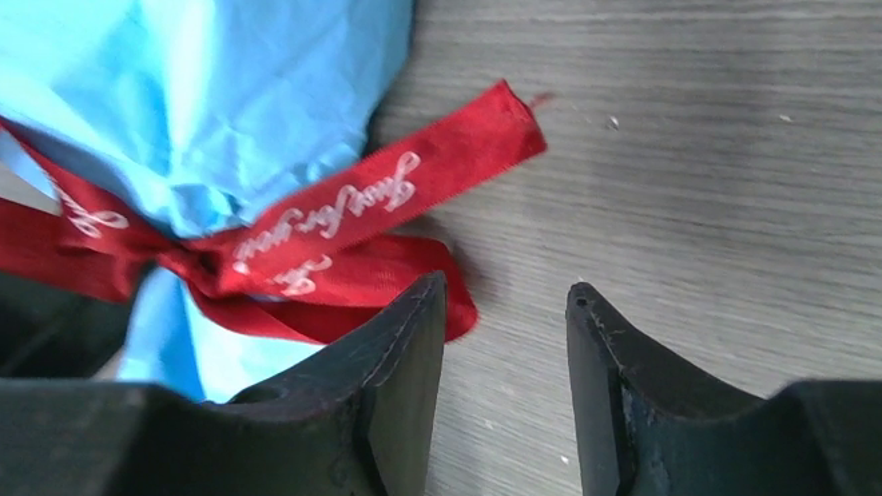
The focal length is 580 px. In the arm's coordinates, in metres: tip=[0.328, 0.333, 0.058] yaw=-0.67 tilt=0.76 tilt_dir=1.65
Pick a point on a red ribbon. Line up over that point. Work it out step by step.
Red ribbon: at (317, 257)
Spot straight below the gripper: (579, 243)
Gap right in the image ≈ -0.075 m
Gap up in the image ≈ -0.008 m
Image right, in the arm's axes = (cos(yaw), sin(yaw)) = (cos(-0.67), sin(-0.67)) = (0.784, -0.621)
Image up, in the arm's axes = (-sin(yaw), cos(yaw)) = (0.621, 0.784)
Move = gap right × image right + gap up × image up = -0.075 × (0.784, -0.621) + (-0.008) × (0.621, 0.784) = (-0.064, 0.040) m
Goal = tip + move = (0.328, 0.333) + (-0.064, 0.040) = (0.264, 0.373) m
Distance to move = √((-0.064)² + 0.040²) = 0.075 m
Lined up to begin with (within 0.02 m)? 0.075 ≥ 0.02, so no
